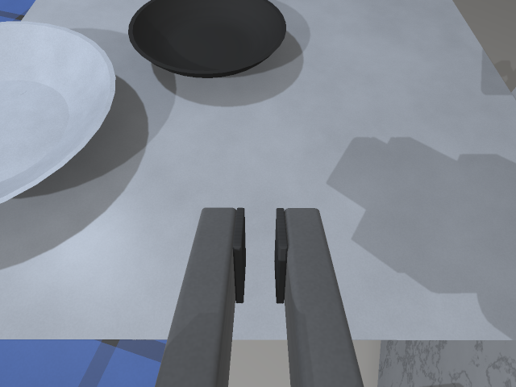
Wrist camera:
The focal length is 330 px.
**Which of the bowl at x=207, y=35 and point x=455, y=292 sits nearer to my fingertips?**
point x=455, y=292

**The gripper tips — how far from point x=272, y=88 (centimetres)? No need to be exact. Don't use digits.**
fifteen centimetres

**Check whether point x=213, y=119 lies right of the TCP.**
no

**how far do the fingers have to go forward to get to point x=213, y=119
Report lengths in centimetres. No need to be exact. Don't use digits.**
twelve centimetres

